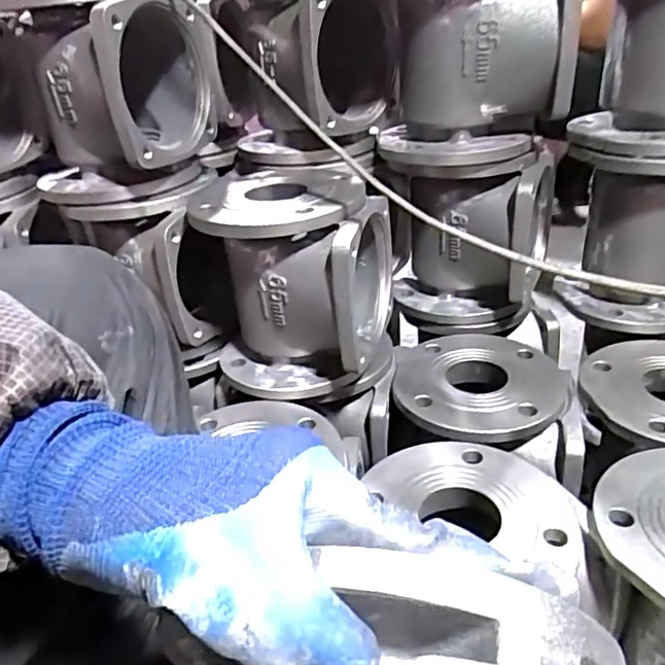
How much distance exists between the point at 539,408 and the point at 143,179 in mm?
477

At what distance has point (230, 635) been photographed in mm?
165

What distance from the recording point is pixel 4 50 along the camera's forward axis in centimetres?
66.6

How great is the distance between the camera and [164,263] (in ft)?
2.013

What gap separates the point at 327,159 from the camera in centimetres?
68.4

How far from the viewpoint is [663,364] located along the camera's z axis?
24.11 inches

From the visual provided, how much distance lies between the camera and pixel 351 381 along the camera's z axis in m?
0.628

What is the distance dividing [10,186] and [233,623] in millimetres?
669

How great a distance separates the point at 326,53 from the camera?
68.2 centimetres

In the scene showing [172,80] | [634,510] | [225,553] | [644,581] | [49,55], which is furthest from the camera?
[172,80]

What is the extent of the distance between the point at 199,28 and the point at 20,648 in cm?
56.4

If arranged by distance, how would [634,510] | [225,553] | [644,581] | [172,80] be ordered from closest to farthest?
[225,553]
[644,581]
[634,510]
[172,80]

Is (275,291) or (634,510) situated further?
(275,291)

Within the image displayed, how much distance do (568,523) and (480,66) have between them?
436mm

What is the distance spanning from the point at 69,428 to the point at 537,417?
47.0 centimetres

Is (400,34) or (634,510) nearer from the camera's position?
(634,510)

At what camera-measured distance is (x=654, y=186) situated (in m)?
0.627

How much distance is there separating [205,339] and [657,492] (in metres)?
0.469

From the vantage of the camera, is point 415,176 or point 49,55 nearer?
point 49,55

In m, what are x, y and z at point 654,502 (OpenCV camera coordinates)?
(0.252, 0.134, 0.466)

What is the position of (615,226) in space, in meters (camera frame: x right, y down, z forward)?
(0.311, -0.116, 0.654)

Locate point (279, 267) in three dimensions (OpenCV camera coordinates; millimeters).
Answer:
(-51, -63, 575)

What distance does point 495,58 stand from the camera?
58.6cm
